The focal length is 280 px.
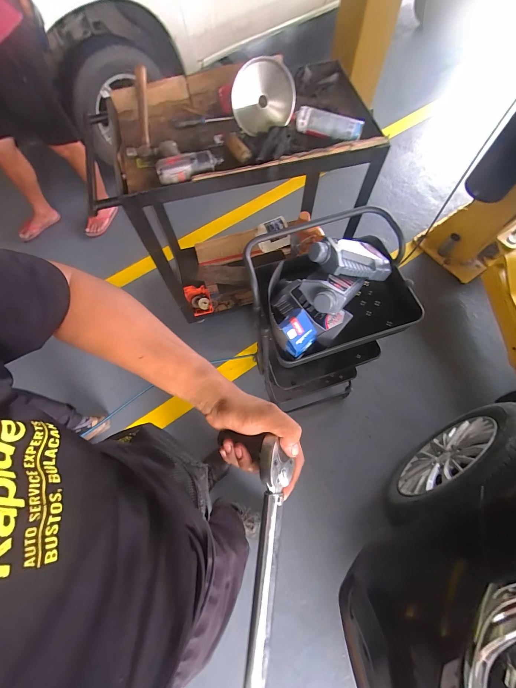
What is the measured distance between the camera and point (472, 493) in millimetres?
706

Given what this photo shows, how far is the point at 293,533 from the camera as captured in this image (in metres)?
1.153

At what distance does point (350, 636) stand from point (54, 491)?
40.79 inches

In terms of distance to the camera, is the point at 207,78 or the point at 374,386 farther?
the point at 374,386

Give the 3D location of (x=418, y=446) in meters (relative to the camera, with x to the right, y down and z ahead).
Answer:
(0.694, 0.445, 1.221)

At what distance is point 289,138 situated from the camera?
2.695ft

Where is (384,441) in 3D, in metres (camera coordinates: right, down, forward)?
(0.568, 0.439, 1.273)

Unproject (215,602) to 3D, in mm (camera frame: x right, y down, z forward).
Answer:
(-69, 422, 461)

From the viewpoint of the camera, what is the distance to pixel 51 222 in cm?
186.3

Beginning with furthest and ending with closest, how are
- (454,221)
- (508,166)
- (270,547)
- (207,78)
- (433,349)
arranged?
(454,221) > (433,349) > (508,166) > (207,78) > (270,547)

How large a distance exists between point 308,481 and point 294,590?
38.3 cm

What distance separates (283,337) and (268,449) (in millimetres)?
377

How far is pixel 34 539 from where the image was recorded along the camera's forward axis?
0.170m

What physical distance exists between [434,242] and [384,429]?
3.494 feet

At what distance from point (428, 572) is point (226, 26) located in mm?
2493

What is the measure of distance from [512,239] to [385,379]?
0.858 m

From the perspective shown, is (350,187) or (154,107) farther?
(350,187)

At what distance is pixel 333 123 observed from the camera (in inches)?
31.67

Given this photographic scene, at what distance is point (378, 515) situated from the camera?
1.089 m

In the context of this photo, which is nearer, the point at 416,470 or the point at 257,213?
the point at 416,470

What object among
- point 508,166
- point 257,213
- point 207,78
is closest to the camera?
point 207,78

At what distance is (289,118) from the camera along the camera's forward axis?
832 millimetres

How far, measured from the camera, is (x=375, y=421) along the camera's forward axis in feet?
4.340
